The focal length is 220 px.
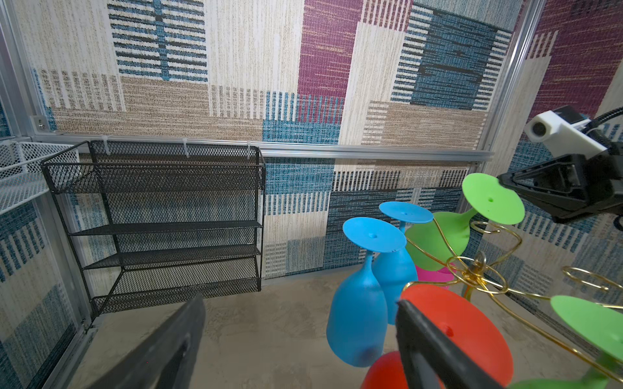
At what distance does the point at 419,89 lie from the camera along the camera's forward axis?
62.8 cm

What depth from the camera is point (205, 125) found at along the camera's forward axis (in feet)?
1.633

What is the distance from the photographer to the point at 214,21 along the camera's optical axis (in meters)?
0.433

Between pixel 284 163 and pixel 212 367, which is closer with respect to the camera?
pixel 212 367

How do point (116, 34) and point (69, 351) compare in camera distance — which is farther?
point (69, 351)

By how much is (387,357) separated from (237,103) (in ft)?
1.647

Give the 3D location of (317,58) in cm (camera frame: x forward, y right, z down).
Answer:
(51.5, 4.3, -28.6)

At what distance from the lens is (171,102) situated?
18.21 inches

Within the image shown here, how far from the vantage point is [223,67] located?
1.530 feet

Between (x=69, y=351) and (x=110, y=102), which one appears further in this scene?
(x=69, y=351)

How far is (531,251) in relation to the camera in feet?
2.200

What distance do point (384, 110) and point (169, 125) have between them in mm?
552

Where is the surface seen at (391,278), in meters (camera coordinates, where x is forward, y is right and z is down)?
(0.341, 0.145, 0.133)

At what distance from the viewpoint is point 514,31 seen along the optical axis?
66.0 centimetres

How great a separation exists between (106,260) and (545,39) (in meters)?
1.243

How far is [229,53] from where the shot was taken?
461mm

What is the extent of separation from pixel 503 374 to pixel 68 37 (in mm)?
695

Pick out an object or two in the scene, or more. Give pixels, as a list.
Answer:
- red glass (451,330)
